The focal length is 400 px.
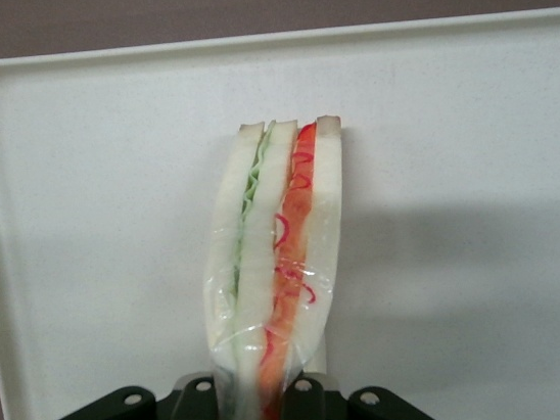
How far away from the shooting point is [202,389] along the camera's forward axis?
11.4cm

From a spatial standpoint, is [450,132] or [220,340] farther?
[450,132]

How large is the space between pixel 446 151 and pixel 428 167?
1.1cm

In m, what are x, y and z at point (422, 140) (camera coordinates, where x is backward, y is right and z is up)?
(-0.197, 0.072, 0.035)

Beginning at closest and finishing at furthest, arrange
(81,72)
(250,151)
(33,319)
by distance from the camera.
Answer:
(250,151), (81,72), (33,319)

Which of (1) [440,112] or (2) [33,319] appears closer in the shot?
(1) [440,112]

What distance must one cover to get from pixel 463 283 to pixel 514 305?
29 millimetres

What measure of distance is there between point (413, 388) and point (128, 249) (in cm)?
17.7

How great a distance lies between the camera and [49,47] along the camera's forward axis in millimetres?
219

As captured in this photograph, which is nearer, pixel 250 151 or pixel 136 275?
pixel 250 151

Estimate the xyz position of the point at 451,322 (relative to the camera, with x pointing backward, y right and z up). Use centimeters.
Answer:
(-20.6, 9.2, -6.0)

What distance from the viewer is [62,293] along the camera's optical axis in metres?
0.23

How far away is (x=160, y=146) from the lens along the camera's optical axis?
215mm

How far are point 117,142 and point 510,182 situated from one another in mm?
206

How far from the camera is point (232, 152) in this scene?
166 mm

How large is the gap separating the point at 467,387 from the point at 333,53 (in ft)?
0.63

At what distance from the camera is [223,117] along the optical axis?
20.9 cm

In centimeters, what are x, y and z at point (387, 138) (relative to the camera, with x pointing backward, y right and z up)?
(-19.9, 5.5, 3.6)

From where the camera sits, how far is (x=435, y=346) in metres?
0.21

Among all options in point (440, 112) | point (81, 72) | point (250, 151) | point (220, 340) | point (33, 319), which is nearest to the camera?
point (220, 340)

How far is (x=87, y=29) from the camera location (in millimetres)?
214

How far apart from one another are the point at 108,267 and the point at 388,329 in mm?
161

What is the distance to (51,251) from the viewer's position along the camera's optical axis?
0.23 meters
